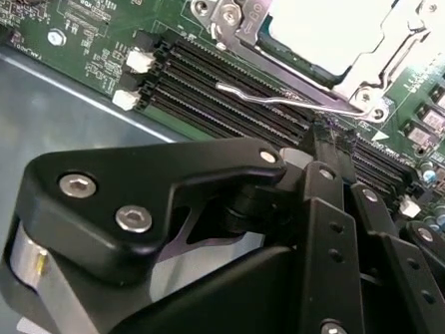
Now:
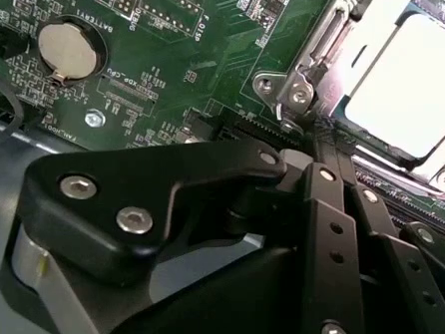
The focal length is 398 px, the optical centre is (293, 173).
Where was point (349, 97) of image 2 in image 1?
[272, 16]
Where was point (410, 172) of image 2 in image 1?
[331, 91]
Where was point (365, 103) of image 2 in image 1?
[286, 22]
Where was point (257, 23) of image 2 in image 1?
out of view
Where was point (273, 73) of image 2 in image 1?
out of view
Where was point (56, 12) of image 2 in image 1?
out of view
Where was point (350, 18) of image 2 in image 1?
out of view
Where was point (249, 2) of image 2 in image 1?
out of view
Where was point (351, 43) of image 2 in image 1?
out of view
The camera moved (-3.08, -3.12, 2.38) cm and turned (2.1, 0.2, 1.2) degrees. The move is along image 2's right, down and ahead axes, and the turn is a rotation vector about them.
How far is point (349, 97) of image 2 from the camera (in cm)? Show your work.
Same point in image 1: (272, 16)
Lens distortion: small
Without the rotation = (272, 16) rotated by (-2.1, -0.2, -1.2) degrees = (268, 33)
Parallax in x = 268 − 349 = -81 px
Pixels from centre = 268 − 293 = -25 px
Depth = (focal length × move right − pixels from centre × move ahead) ÷ parallax = (398 × (-3.08) − (-25) × 2.38) ÷ (-81) = (-1225.84 − (-59.5)) ÷ (-81) = -1166.34 ÷ (-81) = 14.4 cm
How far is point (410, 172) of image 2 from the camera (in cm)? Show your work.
Same point in image 1: (331, 91)
Lens distortion: small
Without the rotation = (331, 91) rotated by (-2.1, -0.2, -1.2) degrees = (328, 105)
Parallax in x = 328 − 410 = -82 px
Pixels from centre = 328 − 293 = 35 px
Depth = (focal length × move right − pixels from centre × move ahead) ÷ parallax = (398 × (-3.08) − 35 × 2.38) ÷ (-82) = (-1225.84 − 83.3) ÷ (-82) = -1309.14 ÷ (-82) = 16.0 cm
